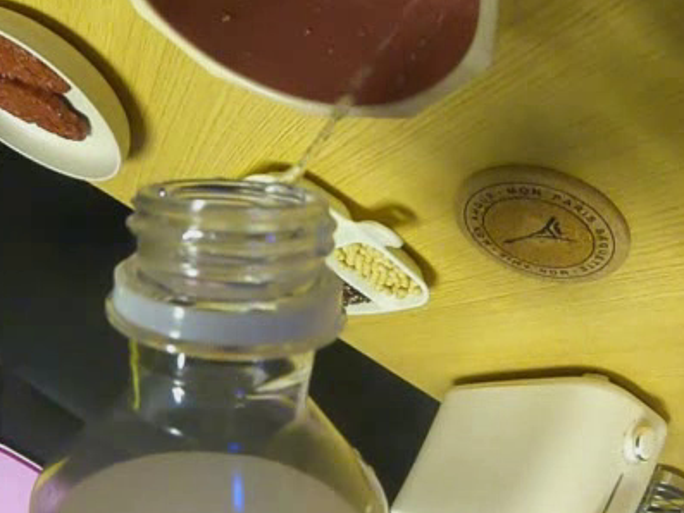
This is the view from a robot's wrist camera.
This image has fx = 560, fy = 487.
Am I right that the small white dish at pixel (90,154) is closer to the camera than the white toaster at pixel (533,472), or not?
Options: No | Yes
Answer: No
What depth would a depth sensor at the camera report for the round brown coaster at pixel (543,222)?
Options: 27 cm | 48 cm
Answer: 27 cm
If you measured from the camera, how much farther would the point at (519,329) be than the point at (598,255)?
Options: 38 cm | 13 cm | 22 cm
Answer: 13 cm
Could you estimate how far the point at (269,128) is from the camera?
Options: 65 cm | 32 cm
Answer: 32 cm
